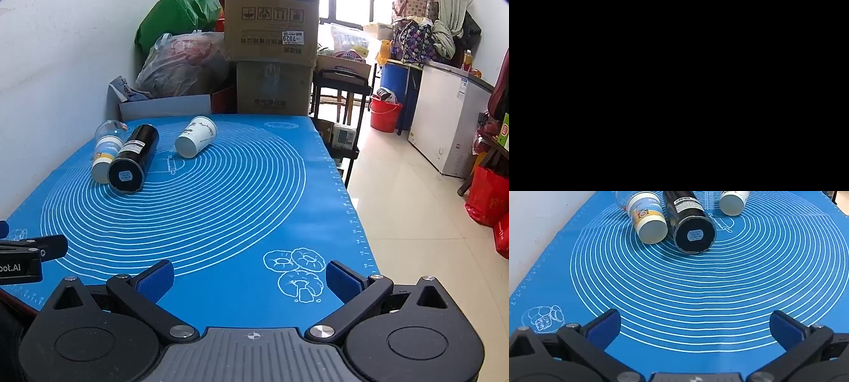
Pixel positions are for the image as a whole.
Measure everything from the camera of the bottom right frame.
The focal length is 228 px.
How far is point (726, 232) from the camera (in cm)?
41.7
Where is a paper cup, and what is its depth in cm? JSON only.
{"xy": [734, 195], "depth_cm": 43.6}
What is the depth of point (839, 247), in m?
0.367
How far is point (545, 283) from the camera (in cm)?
32.3
